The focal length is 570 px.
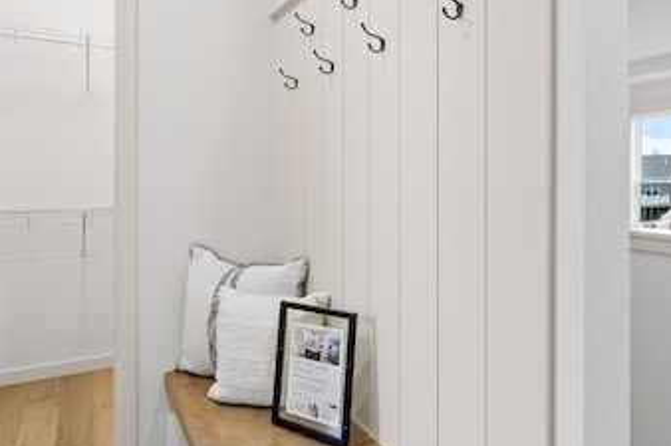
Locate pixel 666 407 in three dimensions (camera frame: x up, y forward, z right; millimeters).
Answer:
(-691, 2057, 1242)

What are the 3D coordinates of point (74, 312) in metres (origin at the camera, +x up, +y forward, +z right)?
(-0.52, 3.71, -1.53)

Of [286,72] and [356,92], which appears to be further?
[286,72]

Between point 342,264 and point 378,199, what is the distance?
33 cm

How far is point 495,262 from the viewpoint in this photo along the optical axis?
1111 millimetres

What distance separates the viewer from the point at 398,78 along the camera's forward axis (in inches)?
56.4

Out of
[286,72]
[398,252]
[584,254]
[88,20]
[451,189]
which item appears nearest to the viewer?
[584,254]

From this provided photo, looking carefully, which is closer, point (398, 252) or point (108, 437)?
point (398, 252)

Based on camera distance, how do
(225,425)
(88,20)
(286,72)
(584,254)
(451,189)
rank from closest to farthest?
(584,254) < (451,189) < (225,425) < (286,72) < (88,20)

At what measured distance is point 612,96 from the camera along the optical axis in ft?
3.08

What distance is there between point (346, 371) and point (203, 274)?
0.84m

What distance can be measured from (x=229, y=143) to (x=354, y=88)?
0.89m

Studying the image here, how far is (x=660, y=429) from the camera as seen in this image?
6.85 ft

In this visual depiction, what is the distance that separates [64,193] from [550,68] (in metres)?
3.35

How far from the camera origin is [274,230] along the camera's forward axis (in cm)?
252

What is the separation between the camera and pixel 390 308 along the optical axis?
1.53 metres

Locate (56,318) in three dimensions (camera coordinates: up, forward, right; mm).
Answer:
(-543, 3674, -1607)

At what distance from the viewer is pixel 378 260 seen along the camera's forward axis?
5.18ft

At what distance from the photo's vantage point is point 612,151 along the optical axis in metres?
0.94

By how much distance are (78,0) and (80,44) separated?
265mm

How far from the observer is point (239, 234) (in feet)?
8.10

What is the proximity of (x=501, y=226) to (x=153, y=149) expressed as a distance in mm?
1597

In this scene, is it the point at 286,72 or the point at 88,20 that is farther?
the point at 88,20
